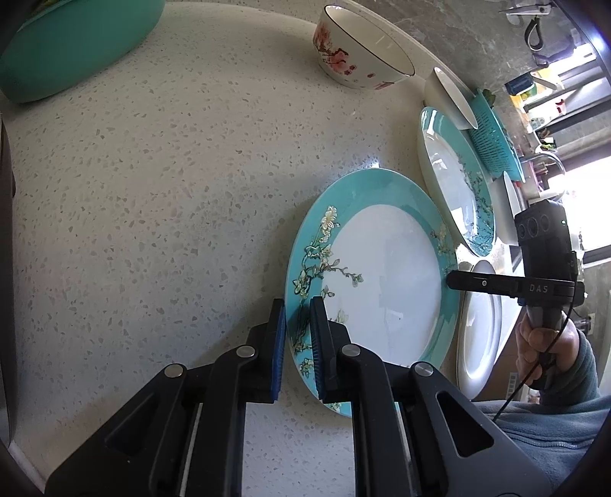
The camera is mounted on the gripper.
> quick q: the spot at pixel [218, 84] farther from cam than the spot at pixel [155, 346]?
yes
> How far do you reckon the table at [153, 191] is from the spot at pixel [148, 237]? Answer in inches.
1.0 inches
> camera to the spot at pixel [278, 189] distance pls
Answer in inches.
5.7 inches
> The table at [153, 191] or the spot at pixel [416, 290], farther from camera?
the spot at pixel [416, 290]
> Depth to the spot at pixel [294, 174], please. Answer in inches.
6.0 inches
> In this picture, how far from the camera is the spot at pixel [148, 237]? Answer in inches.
4.1 inches
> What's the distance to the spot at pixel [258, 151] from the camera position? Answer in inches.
5.6 inches
